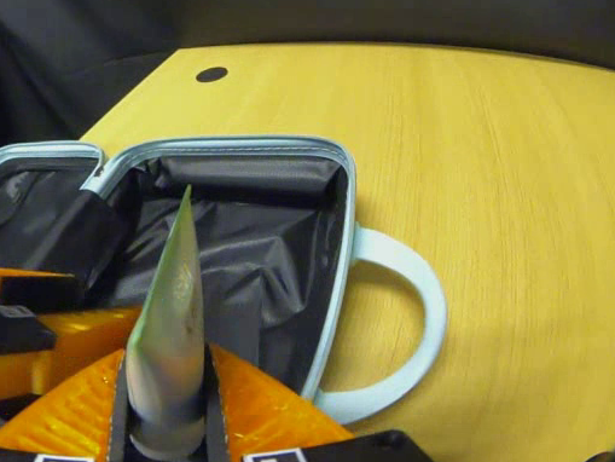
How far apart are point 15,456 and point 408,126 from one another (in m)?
0.514

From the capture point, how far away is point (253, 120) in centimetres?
54.4

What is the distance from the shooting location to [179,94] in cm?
61.4

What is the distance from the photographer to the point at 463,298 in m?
0.332

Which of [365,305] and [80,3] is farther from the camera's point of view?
[80,3]

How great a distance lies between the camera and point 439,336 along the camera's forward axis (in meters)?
0.283

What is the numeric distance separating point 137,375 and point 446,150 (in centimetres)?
44.2

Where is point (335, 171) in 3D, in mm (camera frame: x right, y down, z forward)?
(27, -60, 351)

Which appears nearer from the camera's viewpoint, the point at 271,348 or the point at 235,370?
the point at 235,370

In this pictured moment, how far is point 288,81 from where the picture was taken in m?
0.590

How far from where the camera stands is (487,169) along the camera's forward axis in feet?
1.372

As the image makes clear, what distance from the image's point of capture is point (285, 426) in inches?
3.80

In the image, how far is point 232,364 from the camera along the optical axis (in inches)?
5.08

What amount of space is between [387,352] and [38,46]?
3.018 ft

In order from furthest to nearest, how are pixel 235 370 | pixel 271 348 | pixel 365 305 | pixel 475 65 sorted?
pixel 475 65, pixel 365 305, pixel 271 348, pixel 235 370

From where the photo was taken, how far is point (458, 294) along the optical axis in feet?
1.100

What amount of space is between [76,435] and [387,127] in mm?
492

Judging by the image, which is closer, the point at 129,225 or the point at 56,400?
the point at 56,400

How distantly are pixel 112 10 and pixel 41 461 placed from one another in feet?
2.654

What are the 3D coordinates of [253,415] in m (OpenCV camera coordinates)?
(-0.010, 0.060, 0.101)

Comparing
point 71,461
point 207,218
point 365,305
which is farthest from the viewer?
point 207,218

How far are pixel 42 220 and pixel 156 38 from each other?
1.652ft

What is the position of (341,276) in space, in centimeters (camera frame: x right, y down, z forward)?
(2.4, 3.4, 26.1)
